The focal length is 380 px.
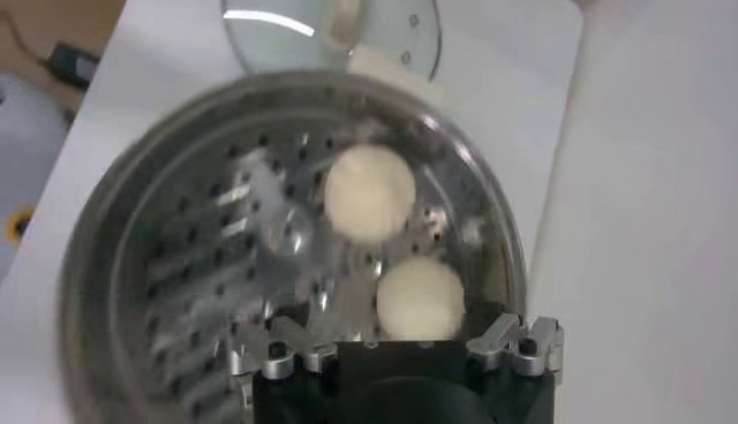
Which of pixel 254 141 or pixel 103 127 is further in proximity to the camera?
pixel 103 127

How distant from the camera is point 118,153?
0.398 meters

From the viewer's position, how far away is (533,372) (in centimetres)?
14.7

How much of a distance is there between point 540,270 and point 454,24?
0.375 m

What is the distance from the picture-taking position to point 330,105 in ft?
0.925

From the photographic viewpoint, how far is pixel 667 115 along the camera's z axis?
1.520ft

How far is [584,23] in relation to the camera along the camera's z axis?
0.623 metres

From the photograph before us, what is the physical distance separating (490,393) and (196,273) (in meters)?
0.224

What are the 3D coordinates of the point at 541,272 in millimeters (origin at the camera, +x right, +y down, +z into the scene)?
(249, 78, 555)

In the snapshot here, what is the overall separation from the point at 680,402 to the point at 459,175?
1.026 ft

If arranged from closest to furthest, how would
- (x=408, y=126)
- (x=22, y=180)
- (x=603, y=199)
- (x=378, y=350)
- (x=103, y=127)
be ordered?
1. (x=378, y=350)
2. (x=408, y=126)
3. (x=103, y=127)
4. (x=603, y=199)
5. (x=22, y=180)

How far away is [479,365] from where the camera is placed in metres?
0.152

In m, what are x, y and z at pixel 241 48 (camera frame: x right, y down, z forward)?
(-0.153, -0.200, 0.444)

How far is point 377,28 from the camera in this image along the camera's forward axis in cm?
49.8

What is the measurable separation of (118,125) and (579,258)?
1.915 feet

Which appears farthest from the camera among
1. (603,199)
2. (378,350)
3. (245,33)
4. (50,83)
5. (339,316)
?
(50,83)

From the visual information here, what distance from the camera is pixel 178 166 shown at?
26.7 centimetres

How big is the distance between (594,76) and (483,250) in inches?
17.80

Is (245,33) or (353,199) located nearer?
(353,199)

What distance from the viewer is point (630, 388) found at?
1.314 ft

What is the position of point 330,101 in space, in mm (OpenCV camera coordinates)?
(-30, -84, 271)

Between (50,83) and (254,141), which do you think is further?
(50,83)

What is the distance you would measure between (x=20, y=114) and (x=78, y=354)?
0.884 metres
